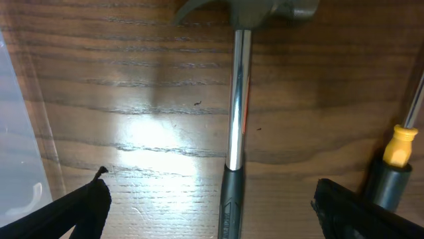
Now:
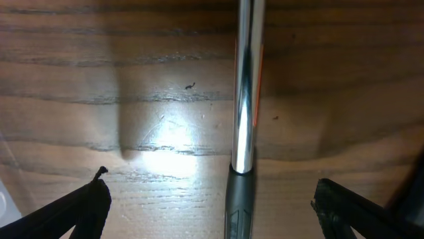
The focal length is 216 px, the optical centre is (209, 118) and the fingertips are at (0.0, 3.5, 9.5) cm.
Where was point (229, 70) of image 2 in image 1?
[226, 93]
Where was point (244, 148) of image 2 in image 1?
[235, 150]
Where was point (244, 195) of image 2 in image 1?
[235, 189]
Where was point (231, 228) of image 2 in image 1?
[224, 219]
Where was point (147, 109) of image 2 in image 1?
[164, 119]
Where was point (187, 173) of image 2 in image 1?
[191, 172]
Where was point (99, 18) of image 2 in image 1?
[138, 55]
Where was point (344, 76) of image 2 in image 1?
[308, 100]
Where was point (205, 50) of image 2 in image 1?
[210, 78]
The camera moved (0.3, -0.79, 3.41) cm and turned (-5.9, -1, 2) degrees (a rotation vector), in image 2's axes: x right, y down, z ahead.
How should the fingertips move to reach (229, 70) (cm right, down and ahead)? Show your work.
Same point in image 1: (226, 93)
Lens distortion: small
With the camera's turn undone = (226, 93) rotated by (5.9, 1, -2) degrees = (229, 69)
Parallax in y = 69 - 70 = -1 px, too small to triangulate
Depth ≈ 8.8 cm
Right of the camera = (x - centre x) * depth / focal length = (229 - 209) * 8.8 / 216 = 0.8 cm
Down from the camera = (y - centre y) * depth / focal length = (70 - 118) * 8.8 / 216 = -2.0 cm
From the fingertips = (right, down, depth) - fingertips = (0.8, -2.0, 8.8) - (0.0, 3.5, 9.5) = (0.8, -5.5, -0.7) cm
Would the fingertips close on that exact spot? no
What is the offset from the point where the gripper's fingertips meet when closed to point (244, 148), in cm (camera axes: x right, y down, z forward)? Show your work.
Same point in image 1: (235, 150)
Lens distortion: small
With the camera's turn undone = (235, 150) rotated by (5.9, 1, -2) degrees = (239, 127)
Parallax in y = 127 - 148 = -21 px
Pixels from centre = 127 - 118 = 9 px
Depth = (focal length * move down - pixels from centre * move ahead) / parallax = (216 * (-0.79) - 9 * 3.41) / (-21) = (-170.64 - 30.69) / (-21) = -201.33 / (-21) = 9.6 cm
Right of the camera = (x - centre x) * depth / focal length = (244 - 209) * 9.6 / 216 = 1.6 cm
Down from the camera = (y - centre y) * depth / focal length = (148 - 118) * 9.6 / 216 = 1.3 cm
From the fingertips = (right, down, depth) - fingertips = (1.6, 1.3, 9.6) - (0.0, 3.5, 9.5) = (1.6, -2.2, 0.1) cm
Would the fingertips close on that exact spot? no
